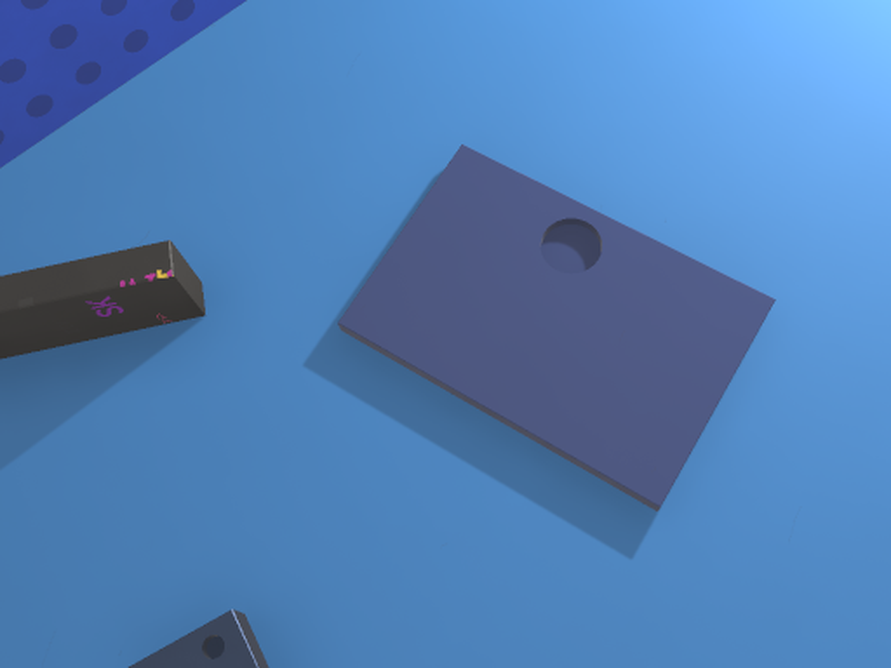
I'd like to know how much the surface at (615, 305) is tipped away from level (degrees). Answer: 0°
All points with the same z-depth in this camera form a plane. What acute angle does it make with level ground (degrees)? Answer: 22°
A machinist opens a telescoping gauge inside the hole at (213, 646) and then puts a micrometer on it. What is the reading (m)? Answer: 0.010 metres
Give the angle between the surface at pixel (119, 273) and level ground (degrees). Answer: 0°
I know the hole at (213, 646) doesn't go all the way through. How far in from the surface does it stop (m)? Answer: 0.007 metres
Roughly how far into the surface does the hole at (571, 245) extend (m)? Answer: 0.006 metres
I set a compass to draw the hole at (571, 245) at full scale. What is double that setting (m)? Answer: 0.031 metres
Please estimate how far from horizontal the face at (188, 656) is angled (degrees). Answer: 0°
